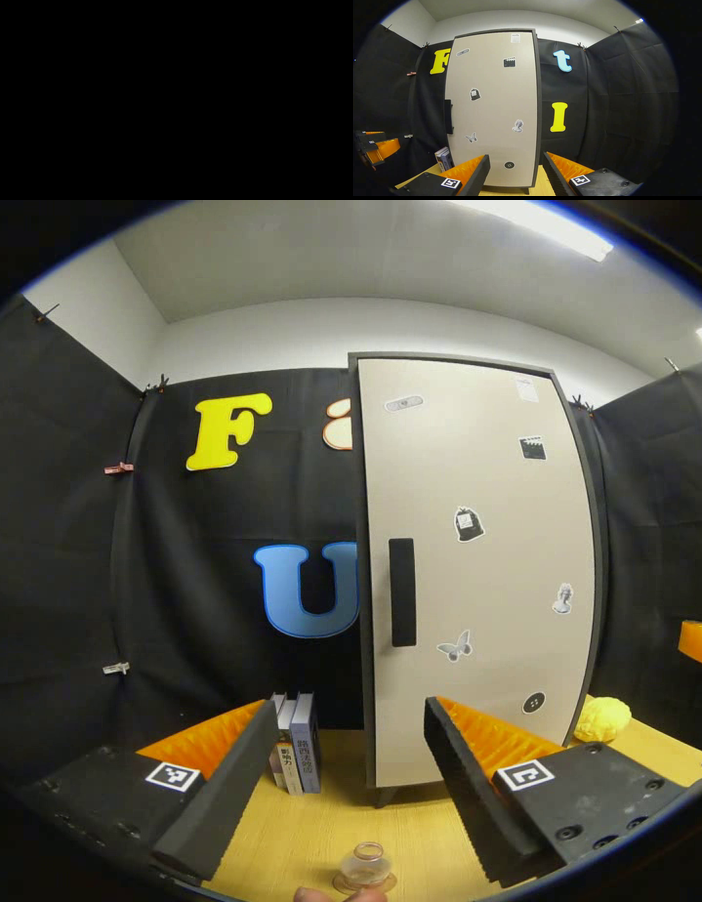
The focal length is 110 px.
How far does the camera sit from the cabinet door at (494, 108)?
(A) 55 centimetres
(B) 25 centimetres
B
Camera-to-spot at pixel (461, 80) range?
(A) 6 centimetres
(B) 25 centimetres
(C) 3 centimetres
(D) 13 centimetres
B
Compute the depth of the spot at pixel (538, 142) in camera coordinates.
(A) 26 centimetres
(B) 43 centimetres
A
